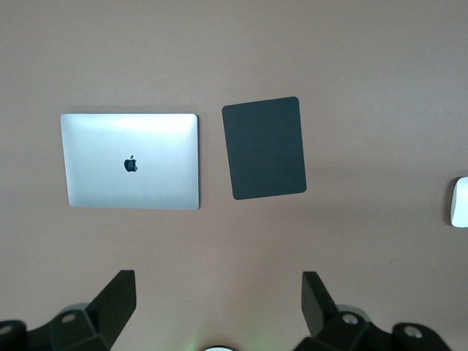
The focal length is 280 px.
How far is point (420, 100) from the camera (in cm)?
58.4
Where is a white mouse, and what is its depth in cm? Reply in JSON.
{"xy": [457, 222], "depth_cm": 61.5}
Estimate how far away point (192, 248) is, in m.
0.663
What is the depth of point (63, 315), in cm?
10.4
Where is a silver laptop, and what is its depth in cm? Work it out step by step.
Position in the image: (129, 161)
Edges: (64, 161), (197, 161)
Size in pixels = 197 - 64 = 133 px
Real size ≈ 30.5 cm
Distance = focal length · real size / size in pixels = 280 · 30.5 / 133 = 64.2 cm
